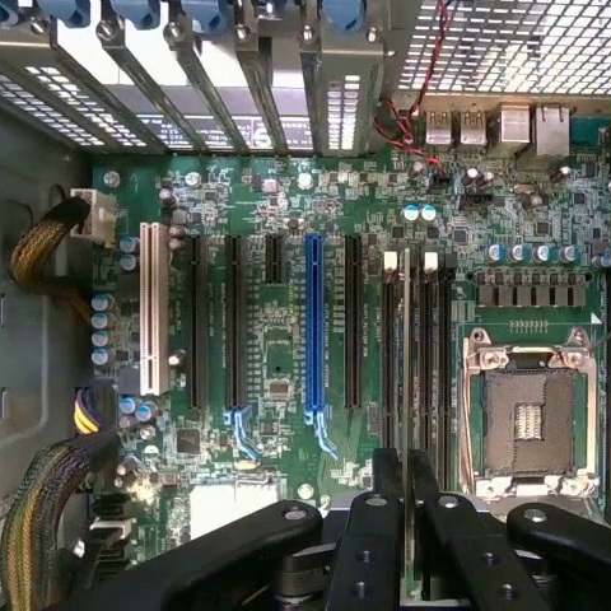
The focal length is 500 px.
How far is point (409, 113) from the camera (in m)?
0.245
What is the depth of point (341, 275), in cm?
26.7
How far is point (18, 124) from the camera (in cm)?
21.1
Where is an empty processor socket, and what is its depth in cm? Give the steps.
Pixel: (527, 413)
Edges: (530, 369), (530, 475)
Apparent size = 475 - 369 = 106 px
Real size ≈ 5.8 cm
Depth = focal length * real size / apparent size = 500 * 5.8 / 106 = 27.4 cm
